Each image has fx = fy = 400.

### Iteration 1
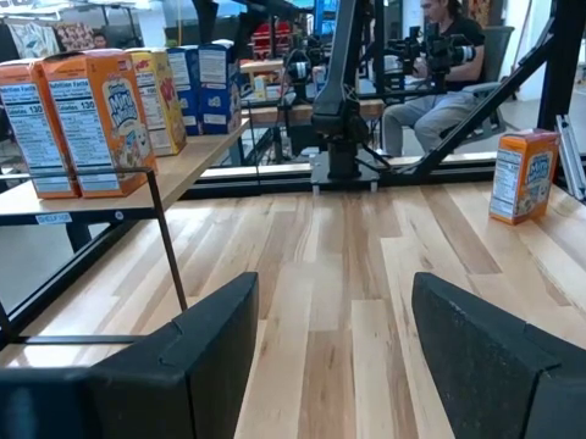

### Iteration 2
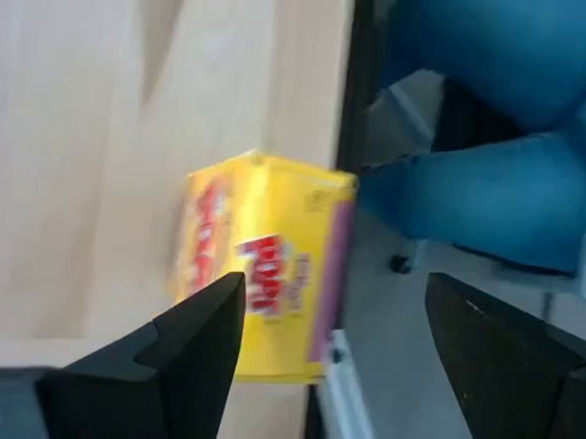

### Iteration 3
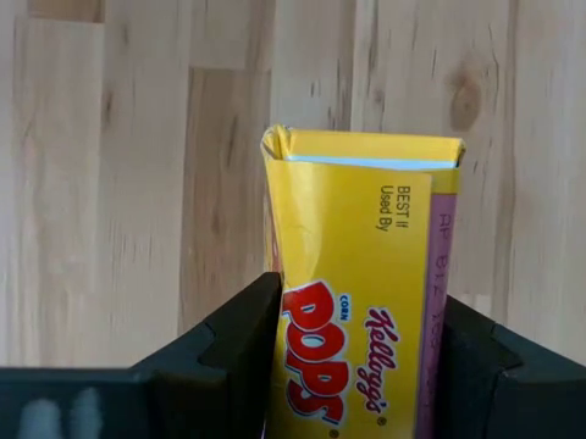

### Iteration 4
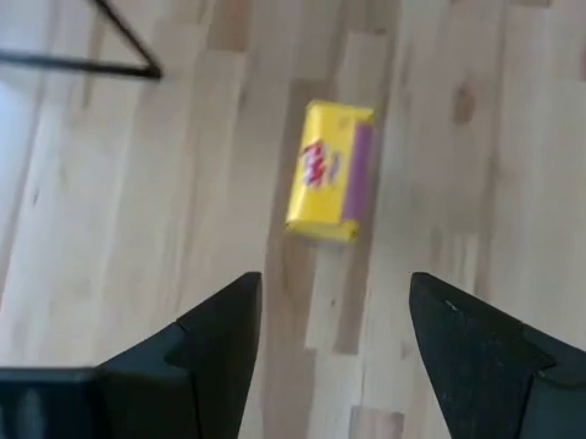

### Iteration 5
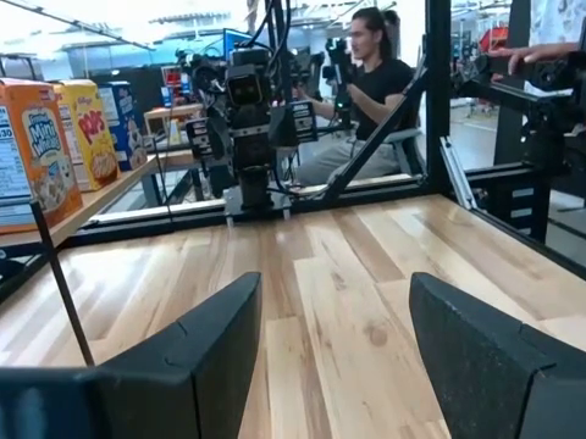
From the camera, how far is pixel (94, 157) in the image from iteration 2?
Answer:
I'd estimate 21.8 cm.
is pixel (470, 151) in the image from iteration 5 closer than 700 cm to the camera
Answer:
Yes.
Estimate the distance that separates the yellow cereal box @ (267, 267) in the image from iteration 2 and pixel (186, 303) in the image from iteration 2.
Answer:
About 4.3 cm.
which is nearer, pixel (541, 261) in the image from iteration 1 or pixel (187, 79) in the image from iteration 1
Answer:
It's pixel (541, 261) in the image from iteration 1.
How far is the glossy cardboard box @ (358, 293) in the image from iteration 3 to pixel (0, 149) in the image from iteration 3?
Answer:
Approximately 22.0 cm.
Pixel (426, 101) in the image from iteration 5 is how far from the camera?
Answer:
Depth: 73.5 cm.
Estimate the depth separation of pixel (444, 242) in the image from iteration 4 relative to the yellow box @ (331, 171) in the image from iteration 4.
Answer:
Approximately 11.7 cm.
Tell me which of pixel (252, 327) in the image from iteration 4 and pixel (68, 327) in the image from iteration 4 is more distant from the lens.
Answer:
That would be pixel (68, 327) in the image from iteration 4.
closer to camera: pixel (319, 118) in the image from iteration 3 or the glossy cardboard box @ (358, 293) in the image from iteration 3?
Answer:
Closer: the glossy cardboard box @ (358, 293) in the image from iteration 3
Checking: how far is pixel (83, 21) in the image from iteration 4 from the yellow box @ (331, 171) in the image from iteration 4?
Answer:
I'd say 31.2 cm.
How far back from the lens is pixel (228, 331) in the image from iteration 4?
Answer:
Roughly 7.3 cm from the viewpoint.
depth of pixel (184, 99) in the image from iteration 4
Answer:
I'd say 35.7 cm.
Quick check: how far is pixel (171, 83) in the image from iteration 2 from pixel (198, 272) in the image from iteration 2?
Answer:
Best guess: 12.3 cm.
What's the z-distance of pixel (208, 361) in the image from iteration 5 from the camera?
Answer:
It's 6.4 cm away.
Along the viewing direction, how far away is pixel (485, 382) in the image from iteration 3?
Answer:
It's roughly 5.9 cm from the lens.
